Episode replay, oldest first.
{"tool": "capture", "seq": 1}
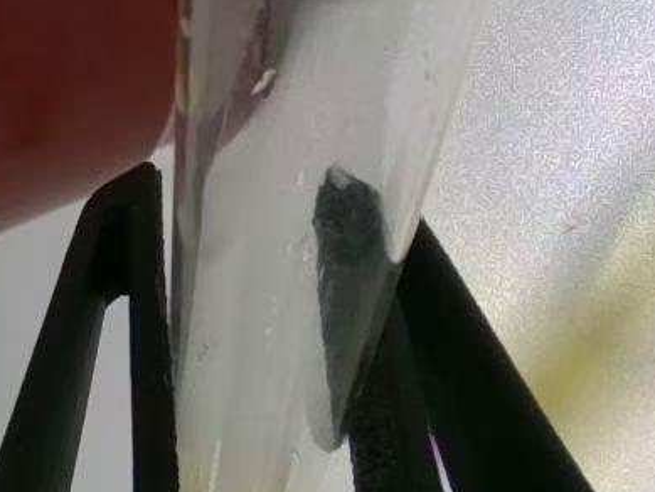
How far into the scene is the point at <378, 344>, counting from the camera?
10.4 centimetres.

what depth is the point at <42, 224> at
30.8 centimetres.

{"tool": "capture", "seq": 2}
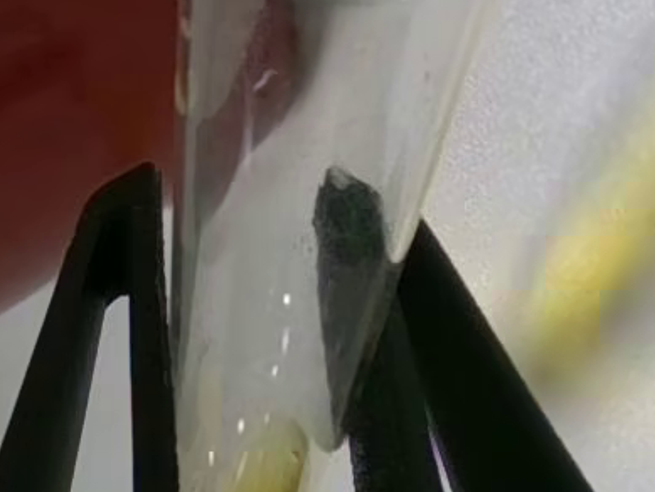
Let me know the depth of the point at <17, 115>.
16.7 centimetres.

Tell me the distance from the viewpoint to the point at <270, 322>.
9.6 centimetres.

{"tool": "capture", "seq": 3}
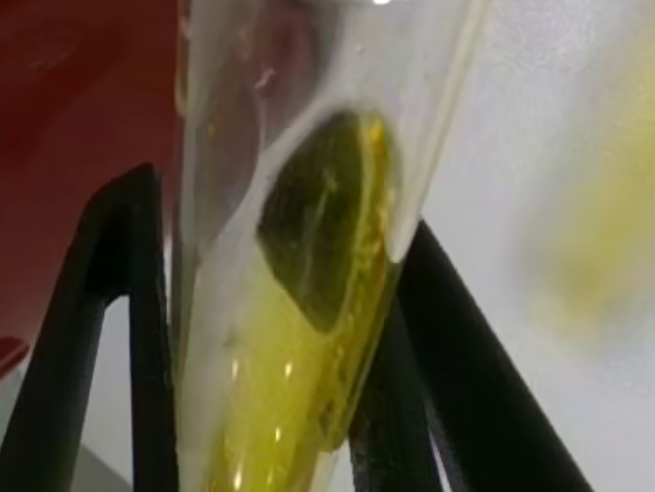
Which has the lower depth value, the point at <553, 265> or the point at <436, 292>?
The point at <436, 292>.

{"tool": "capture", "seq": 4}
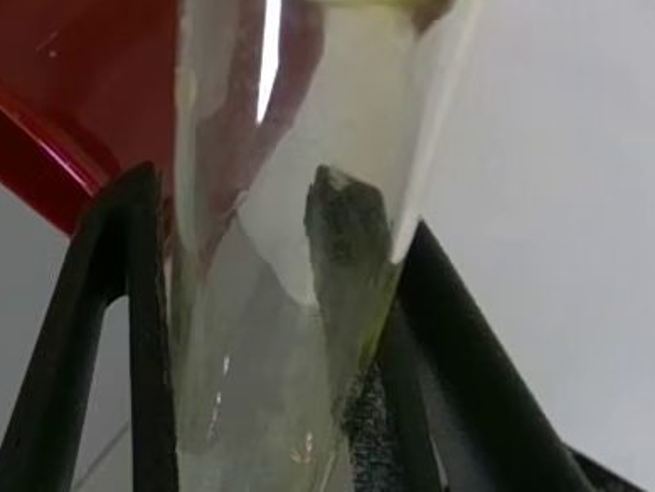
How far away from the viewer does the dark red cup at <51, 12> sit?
17.1 centimetres.

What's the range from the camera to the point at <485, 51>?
25.5 centimetres.

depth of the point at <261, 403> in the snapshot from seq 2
10.4 centimetres.

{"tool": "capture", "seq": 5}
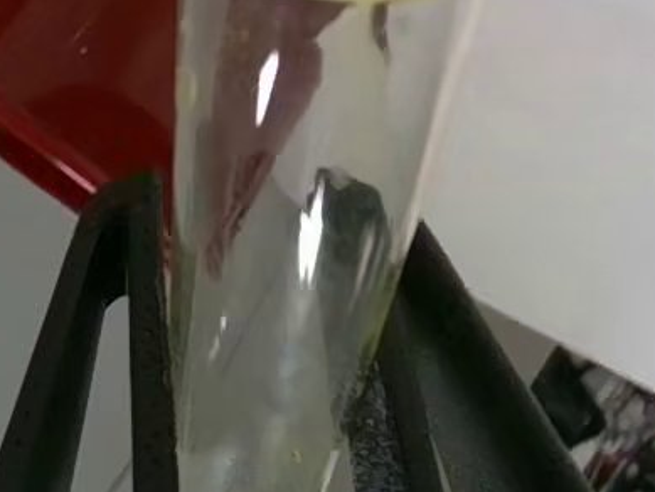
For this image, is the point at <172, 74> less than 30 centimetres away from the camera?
Yes.

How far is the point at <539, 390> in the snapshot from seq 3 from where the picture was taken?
23.7 centimetres.

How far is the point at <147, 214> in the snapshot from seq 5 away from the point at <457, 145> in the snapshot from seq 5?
24.3 centimetres.

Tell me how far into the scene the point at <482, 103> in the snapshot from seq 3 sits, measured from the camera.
19.5 centimetres.

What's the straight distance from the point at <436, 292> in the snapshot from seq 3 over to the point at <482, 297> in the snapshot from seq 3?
12.5 centimetres.

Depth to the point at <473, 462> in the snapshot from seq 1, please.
9.6 centimetres.

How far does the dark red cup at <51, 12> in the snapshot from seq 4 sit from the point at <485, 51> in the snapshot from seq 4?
11.6 centimetres.

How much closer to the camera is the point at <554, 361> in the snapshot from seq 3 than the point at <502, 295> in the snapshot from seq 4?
14.9 centimetres.

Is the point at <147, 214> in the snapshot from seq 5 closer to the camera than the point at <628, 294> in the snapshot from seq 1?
Yes.

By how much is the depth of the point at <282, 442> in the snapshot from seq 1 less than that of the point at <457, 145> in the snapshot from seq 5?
24.2 centimetres.

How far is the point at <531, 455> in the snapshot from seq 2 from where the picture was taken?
9.0 centimetres.

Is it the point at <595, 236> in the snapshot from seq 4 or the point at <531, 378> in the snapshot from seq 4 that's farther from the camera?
The point at <531, 378> in the snapshot from seq 4.

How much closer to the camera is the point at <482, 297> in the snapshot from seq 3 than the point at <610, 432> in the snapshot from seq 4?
18.7 centimetres.

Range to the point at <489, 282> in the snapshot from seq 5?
47.7 centimetres.

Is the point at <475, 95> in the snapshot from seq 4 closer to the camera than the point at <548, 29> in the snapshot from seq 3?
No.

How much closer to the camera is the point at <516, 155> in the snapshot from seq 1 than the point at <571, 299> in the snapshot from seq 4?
13.8 centimetres.

